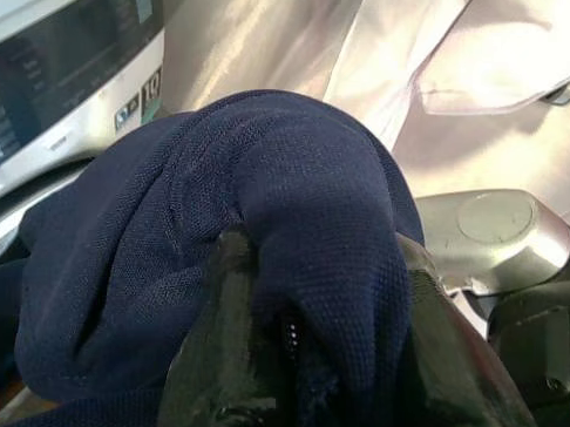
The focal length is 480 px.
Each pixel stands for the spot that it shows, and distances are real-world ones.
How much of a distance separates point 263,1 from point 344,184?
485mm

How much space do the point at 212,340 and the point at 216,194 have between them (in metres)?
0.044

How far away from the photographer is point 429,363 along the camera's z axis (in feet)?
0.189

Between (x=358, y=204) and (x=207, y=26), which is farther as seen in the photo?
(x=207, y=26)

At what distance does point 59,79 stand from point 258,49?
9.46 inches

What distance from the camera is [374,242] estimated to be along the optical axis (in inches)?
2.51

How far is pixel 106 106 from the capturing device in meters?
0.445

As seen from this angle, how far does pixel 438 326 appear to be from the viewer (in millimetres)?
61

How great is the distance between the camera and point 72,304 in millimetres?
118

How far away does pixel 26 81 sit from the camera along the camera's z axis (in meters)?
0.345

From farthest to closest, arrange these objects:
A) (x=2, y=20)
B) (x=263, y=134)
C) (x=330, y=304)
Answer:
(x=2, y=20), (x=263, y=134), (x=330, y=304)

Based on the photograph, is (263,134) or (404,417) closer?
(404,417)

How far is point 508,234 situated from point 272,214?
0.294 m

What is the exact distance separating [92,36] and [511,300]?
0.374 m

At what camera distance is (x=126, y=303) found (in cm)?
11.2

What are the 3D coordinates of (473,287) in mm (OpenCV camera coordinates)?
(132, 53, 339)

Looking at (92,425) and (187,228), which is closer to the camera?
(92,425)

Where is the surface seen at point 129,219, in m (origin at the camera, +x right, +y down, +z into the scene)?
(-0.038, 0.002, 0.116)

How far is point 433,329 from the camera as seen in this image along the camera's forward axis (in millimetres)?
61

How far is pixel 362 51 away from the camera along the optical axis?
44.9 centimetres

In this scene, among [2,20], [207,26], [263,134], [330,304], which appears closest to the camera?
[330,304]

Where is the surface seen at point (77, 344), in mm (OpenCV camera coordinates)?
(-54, 34, 122)

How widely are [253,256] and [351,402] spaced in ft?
0.084
